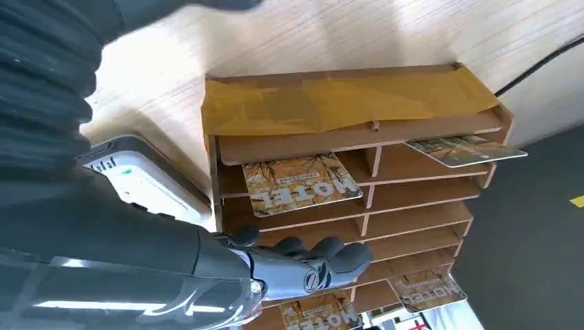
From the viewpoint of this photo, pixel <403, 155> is 19.7 cm away.
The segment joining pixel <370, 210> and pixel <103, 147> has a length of 18.5 cm.
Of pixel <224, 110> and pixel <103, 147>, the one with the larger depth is pixel <103, 147>.
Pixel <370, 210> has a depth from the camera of 19.6 cm.
